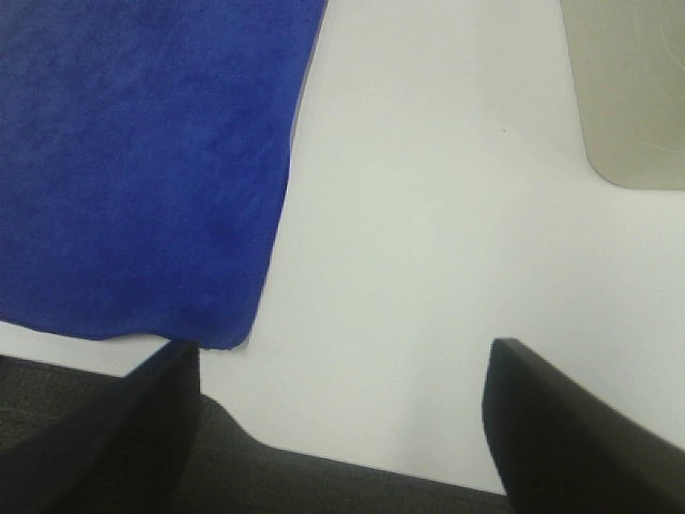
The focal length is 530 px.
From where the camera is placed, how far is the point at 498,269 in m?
0.406

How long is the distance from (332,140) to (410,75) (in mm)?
96

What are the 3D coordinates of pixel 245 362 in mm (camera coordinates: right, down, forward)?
(-69, 88, 379)

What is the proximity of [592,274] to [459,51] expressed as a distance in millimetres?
226

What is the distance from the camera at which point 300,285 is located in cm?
40.1

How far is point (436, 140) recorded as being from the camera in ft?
1.474

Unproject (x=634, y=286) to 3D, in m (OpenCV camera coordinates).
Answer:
(0.217, 0.036, 0.402)

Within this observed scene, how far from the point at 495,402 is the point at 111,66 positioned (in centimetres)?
46.6

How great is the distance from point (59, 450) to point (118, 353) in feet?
1.100

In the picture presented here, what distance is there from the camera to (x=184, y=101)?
1.513 ft

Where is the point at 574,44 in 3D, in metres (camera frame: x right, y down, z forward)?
(0.199, -0.167, 0.465)

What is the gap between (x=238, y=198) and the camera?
0.427m

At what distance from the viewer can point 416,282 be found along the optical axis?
0.402m

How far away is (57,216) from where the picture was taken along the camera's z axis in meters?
0.419

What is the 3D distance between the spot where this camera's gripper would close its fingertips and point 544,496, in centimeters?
4.6

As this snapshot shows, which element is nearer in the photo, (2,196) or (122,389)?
(122,389)

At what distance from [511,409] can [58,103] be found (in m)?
0.471

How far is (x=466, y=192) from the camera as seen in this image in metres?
0.431

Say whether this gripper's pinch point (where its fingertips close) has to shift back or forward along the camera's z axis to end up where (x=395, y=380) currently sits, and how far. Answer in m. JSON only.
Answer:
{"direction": "forward", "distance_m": 0.254}

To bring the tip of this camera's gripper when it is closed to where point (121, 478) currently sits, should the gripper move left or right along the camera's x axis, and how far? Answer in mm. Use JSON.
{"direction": "left", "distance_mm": 33}

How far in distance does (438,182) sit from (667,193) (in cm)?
18.2

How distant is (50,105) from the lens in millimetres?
458

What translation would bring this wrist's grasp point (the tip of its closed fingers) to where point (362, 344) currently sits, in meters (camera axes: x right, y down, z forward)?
(0.014, 0.045, 0.264)

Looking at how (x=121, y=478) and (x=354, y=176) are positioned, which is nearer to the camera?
(x=121, y=478)
